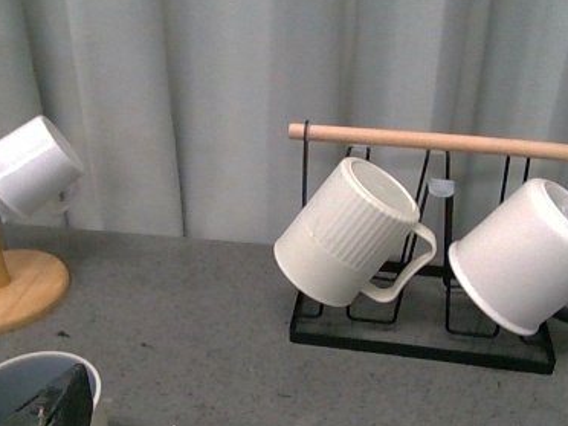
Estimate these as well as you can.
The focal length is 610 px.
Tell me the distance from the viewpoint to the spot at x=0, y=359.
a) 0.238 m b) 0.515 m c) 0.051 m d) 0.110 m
b
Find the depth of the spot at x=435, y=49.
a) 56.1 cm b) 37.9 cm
a
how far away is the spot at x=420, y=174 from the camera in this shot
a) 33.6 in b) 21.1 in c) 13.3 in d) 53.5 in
b
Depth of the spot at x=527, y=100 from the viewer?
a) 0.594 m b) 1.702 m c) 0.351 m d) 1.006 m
a
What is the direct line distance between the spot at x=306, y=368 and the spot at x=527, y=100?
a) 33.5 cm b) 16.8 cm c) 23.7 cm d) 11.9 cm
a
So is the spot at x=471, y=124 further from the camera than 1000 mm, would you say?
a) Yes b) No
b
